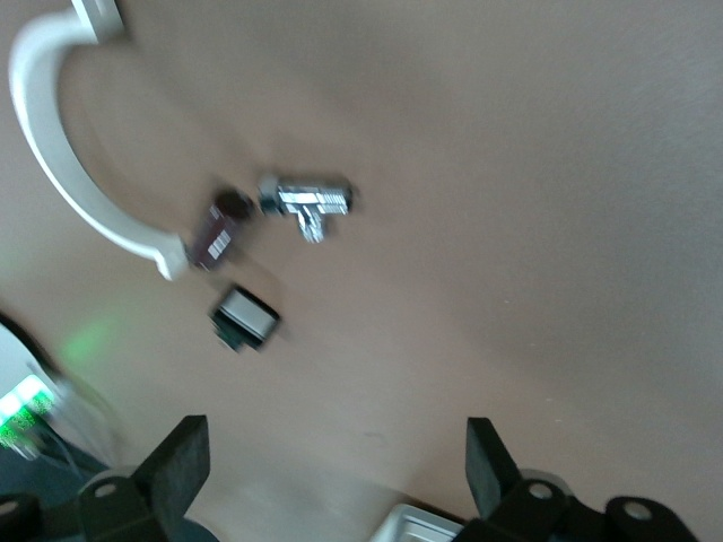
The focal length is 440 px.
What 3D move, in the hand's own frame, puts the fingertips on the white curved bracket?
(A) right: 18.6 cm, down: 19.2 cm, forward: 11.6 cm
(B) left: 18.6 cm, down: 19.2 cm, forward: 11.6 cm
(C) left: 18.6 cm, up: 19.2 cm, forward: 11.6 cm
(D) right: 18.6 cm, up: 19.2 cm, forward: 11.6 cm
Answer: C
